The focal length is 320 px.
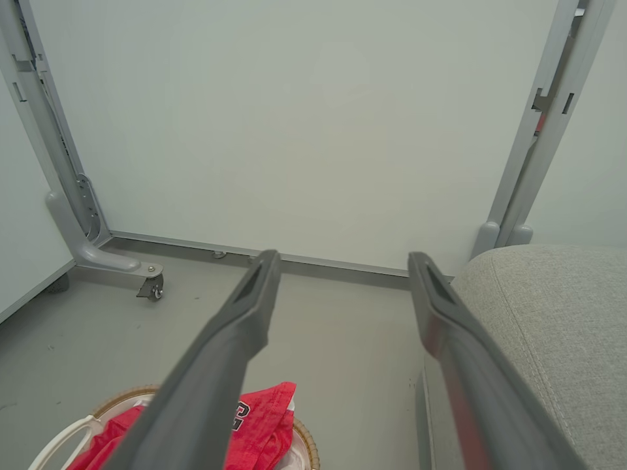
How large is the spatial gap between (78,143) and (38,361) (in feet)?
1.695

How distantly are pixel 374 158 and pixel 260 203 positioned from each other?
293mm

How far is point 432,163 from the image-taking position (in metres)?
0.653

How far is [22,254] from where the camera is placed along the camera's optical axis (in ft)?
2.270

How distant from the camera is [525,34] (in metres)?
0.516

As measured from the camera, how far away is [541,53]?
1.713 ft

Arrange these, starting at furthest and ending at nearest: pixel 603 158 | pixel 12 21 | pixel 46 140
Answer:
pixel 46 140 > pixel 12 21 > pixel 603 158

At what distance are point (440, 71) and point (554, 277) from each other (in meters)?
0.417

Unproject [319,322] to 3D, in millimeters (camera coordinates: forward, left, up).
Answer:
(764, -15, -213)

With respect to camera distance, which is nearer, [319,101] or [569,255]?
[569,255]

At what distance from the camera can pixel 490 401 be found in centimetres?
5.7

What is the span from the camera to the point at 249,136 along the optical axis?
0.717 meters

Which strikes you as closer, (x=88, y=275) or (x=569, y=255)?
(x=569, y=255)

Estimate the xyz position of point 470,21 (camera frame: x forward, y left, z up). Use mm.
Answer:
(528, -260, 354)

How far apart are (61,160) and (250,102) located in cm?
51.5

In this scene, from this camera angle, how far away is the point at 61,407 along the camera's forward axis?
1.894 feet

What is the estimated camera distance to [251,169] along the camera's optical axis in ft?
2.470

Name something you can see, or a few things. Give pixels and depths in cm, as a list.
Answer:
- seat [620, 339]: 25.0 cm
- clothing [258, 423]: 39.2 cm
